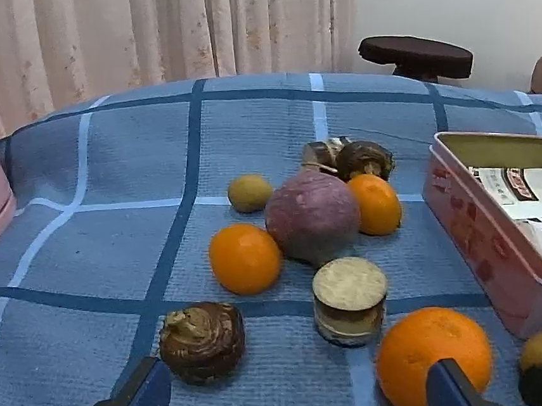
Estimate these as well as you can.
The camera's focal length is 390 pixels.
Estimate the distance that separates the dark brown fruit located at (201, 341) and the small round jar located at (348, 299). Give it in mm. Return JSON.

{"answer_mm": 64}

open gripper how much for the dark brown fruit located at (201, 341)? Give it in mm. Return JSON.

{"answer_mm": 38}

